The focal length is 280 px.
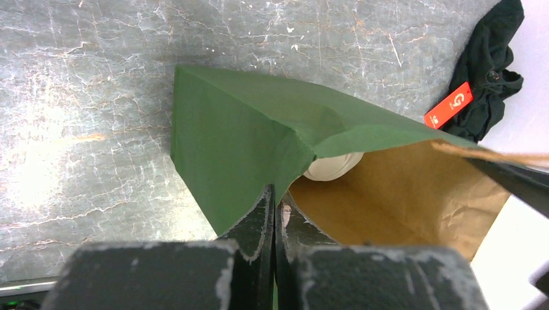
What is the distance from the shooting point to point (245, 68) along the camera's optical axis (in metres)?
0.374

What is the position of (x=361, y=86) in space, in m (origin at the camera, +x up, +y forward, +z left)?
(0.122, 0.490, -0.145)

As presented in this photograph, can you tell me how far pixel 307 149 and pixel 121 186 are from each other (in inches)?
11.60

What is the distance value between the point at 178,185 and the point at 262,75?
18.0 centimetres

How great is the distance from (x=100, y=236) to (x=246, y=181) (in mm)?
268

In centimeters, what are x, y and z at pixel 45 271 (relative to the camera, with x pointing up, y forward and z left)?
(-12.9, 30.9, 26.0)

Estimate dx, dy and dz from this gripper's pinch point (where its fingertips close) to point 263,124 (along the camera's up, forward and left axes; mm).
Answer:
(35, -1, 6)

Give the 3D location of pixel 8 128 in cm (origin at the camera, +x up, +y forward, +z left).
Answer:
(2.7, 26.7, 26.0)

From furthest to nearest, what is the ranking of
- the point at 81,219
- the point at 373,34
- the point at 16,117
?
the point at 373,34 > the point at 81,219 > the point at 16,117

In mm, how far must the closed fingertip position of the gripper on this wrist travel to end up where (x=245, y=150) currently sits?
33

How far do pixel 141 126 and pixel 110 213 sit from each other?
0.110m

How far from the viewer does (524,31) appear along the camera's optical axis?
2.262ft

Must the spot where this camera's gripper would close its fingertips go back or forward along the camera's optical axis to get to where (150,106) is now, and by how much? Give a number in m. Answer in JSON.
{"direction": "forward", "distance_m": 0.177}

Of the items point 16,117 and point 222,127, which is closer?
point 222,127

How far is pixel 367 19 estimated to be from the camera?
462 millimetres

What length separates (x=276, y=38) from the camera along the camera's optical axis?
387mm

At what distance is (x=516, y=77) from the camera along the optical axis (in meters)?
0.649

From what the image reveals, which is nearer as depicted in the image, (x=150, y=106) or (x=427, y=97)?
(x=150, y=106)

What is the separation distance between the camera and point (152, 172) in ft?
1.127

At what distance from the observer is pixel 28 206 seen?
0.288m

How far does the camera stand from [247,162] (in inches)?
6.44

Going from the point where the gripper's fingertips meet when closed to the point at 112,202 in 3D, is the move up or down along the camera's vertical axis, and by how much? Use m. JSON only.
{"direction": "down", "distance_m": 0.036}

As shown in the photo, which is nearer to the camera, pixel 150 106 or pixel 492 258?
pixel 150 106

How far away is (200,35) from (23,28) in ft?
0.539

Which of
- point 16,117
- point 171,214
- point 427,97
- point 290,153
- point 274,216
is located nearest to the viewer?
point 274,216

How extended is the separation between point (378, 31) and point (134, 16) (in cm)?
38.0

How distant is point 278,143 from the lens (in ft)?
0.444
